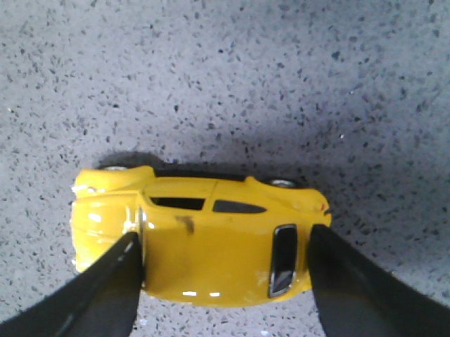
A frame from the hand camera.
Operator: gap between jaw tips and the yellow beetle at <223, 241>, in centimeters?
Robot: about 1.0 centimeters
